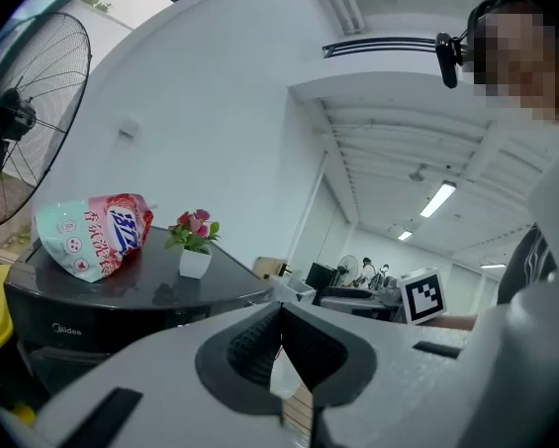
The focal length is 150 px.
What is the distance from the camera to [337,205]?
12.148 ft

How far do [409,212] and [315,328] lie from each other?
4.230 m

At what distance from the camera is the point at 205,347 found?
4.8cm

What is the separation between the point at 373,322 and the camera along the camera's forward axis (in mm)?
62

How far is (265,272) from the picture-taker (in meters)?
1.661

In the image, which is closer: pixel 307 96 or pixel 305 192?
pixel 307 96

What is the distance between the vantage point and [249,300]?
35.2 cm

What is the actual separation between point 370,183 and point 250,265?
282.7 centimetres

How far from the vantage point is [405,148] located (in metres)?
1.515

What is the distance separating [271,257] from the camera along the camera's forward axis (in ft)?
5.752

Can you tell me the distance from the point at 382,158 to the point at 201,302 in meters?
2.677

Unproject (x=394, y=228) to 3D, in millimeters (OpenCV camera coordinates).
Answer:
(3429, 108, 3851)

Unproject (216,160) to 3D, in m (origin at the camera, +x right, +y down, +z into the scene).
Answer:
(-0.433, -0.443, 0.943)

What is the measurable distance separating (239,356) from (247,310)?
32 mm

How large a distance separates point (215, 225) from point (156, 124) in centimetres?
81.2

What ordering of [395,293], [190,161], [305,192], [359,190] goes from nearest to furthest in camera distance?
[395,293] < [190,161] < [305,192] < [359,190]

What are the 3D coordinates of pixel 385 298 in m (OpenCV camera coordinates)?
(0.155, 0.108, 0.177)

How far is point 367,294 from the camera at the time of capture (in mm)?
236

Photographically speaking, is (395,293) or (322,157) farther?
(322,157)

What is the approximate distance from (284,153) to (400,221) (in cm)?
406.7

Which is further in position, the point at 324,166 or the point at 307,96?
the point at 324,166

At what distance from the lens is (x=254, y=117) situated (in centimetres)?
106.2

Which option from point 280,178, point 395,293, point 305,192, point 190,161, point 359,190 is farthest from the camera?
point 359,190
